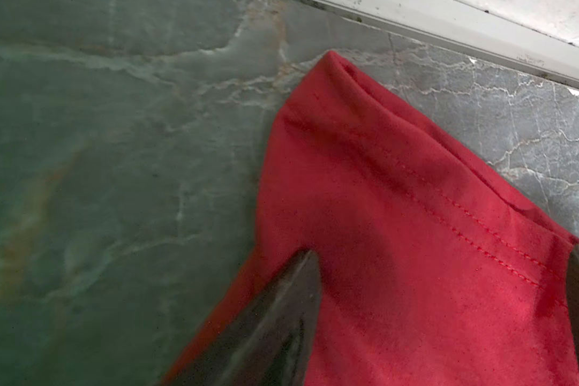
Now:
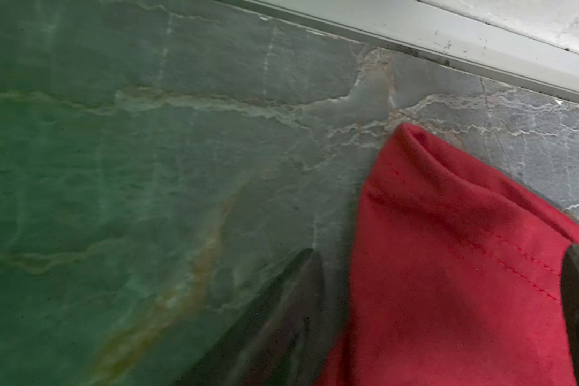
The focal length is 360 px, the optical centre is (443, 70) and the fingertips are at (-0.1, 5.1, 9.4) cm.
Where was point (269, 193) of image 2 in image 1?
[117, 158]
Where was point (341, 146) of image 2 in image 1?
[217, 104]
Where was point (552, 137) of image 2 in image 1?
[464, 95]
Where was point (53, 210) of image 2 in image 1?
out of view
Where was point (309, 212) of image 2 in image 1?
[173, 179]
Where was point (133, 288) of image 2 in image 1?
out of view
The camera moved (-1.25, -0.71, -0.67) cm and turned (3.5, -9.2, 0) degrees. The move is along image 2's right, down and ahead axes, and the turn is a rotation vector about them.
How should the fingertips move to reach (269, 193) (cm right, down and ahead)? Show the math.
Same point in image 1: (117, 158)
Lens distortion: small
Corrected for the turn = (117, 158) rotated by (-3.5, 9.2, 0) degrees = (206, 170)
Disparity in x = 206 - 269 = -63 px
Pixels from centre = 206 - 443 = -237 px
Depth = (focal length × move right - pixels from centre × move ahead) / disparity = (360 × (-1.25) - (-237) × (-0.67)) / (-63) = (-450 - 158.79) / (-63) = -608.79 / (-63) = 9.7 cm
Right of the camera ≈ -4.7 cm
Down from the camera ≈ 3.1 cm
From the fingertips = (right, down, depth) - fingertips = (-4.7, 3.1, 9.7) - (-0.1, 5.1, 9.4) = (-4.6, -2.0, 0.3) cm
Between the fingers? maybe
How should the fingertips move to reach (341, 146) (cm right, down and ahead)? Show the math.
Same point in image 1: (217, 104)
Lens distortion: small
Corrected for the turn = (217, 104) rotated by (-3.5, 9.2, 0) degrees = (290, 123)
Disparity in x = 290 - 341 = -51 px
Pixels from centre = 290 - 443 = -153 px
Depth = (focal length × move right - pixels from centre × move ahead) / disparity = (360 × (-1.25) - (-153) × (-0.67)) / (-51) = (-450 - 102.51) / (-51) = -552.51 / (-51) = 10.8 cm
Right of the camera = (x - centre x) × depth / focal length = (341 - 443) × 10.8 / 360 = -3.1 cm
Down from the camera = (y - centre y) × depth / focal length = (146 - 70) × 10.8 / 360 = 2.3 cm
From the fingertips = (right, down, depth) - fingertips = (-3.1, 2.3, 10.8) - (-0.1, 5.1, 9.4) = (-3.0, -2.8, 1.4) cm
Between the fingers? no
